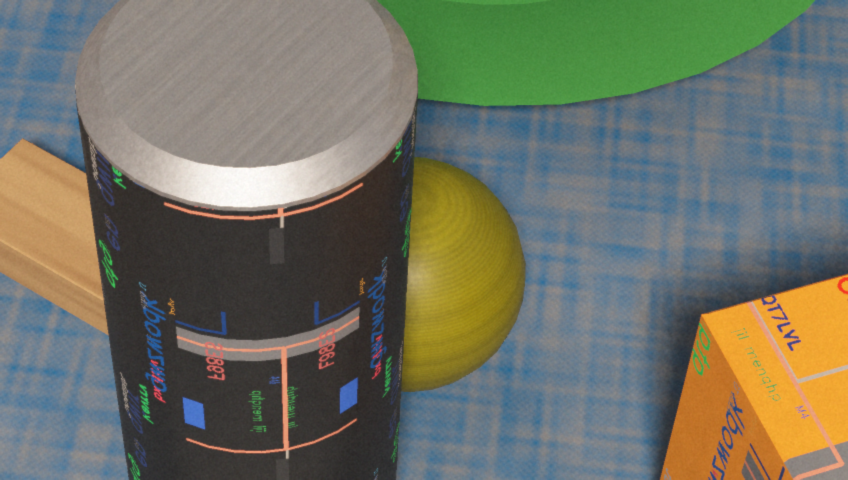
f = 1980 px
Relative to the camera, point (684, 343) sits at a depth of 17.4in.
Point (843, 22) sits 20.0in from the camera.
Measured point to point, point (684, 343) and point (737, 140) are 2.5in apart.
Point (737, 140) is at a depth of 18.9in.
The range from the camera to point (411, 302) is 15.5in.
